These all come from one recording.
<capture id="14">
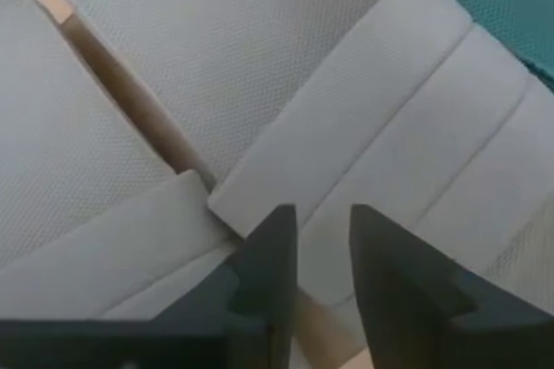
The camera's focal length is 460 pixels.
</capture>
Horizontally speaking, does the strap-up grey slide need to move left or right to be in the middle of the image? Left.
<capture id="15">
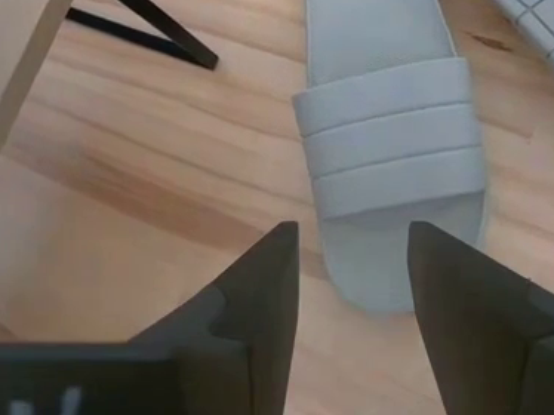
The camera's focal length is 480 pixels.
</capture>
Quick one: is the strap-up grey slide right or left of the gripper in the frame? Right.
